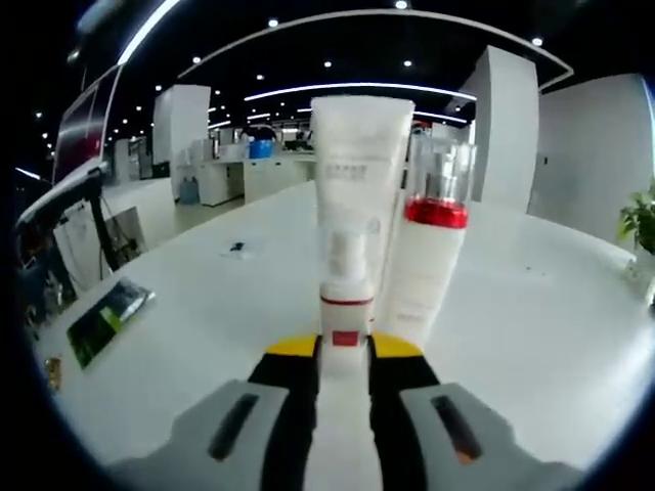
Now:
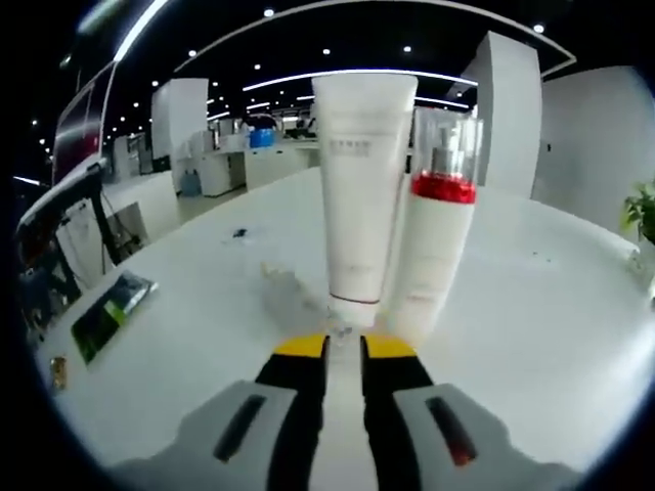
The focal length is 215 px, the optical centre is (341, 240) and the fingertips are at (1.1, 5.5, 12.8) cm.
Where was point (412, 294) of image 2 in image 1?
[402, 312]
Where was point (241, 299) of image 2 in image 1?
[236, 311]
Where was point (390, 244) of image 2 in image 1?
[382, 265]
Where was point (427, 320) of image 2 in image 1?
[418, 336]
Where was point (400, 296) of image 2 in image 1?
[391, 314]
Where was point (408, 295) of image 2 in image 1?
[399, 313]
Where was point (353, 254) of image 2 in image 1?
[347, 273]
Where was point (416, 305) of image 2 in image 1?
[405, 323]
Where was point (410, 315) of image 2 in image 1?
[401, 332]
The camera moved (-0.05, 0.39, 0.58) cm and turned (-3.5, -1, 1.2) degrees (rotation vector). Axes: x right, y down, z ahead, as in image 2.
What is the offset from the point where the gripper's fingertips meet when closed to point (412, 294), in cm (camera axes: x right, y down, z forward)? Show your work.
In image 1: (402, 312)
Lens distortion: small
Corrected for the turn = (402, 312) rotated by (3.5, 1, -1.2) degrees = (406, 297)
Shift in x = 406 - 412 = -6 px, too small to triangulate
Estimated depth ~ 13.3 cm
Right of the camera ~ 4.7 cm
Down from the camera ~ 3.5 cm
From the fingertips = (right, down, depth) - fingertips = (4.7, 3.5, 13.3) - (1.1, 5.5, 12.8) = (3.6, -2.0, 0.5) cm
Is that point where the fingertips would close? no
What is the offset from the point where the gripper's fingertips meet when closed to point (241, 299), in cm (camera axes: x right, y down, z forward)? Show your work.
In image 1: (236, 311)
Lens distortion: too large to triangulate
Estimated depth ~ 19.4 cm
Right of the camera ~ -10.2 cm
Down from the camera ~ 6.0 cm
From the fingertips = (right, down, depth) - fingertips = (-10.2, 6.0, 19.4) - (1.1, 5.5, 12.8) = (-11.3, 0.5, 6.6) cm
Is that point where the fingertips would close? no
